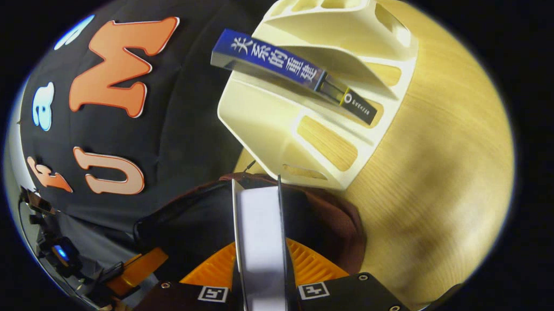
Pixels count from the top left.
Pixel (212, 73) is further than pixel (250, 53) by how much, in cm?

28.0

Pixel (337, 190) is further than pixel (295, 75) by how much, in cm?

8.3

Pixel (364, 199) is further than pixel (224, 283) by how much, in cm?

15.3

